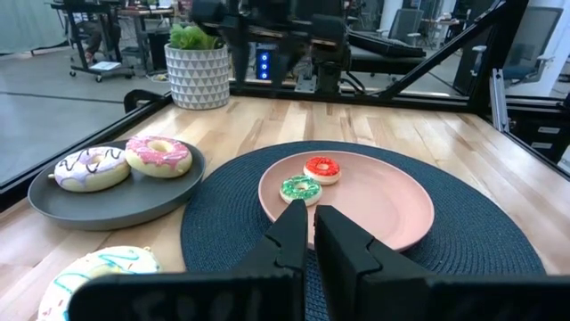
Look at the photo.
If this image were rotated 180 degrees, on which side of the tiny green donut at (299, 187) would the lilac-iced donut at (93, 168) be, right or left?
right
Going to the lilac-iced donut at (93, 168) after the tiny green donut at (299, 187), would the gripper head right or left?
left
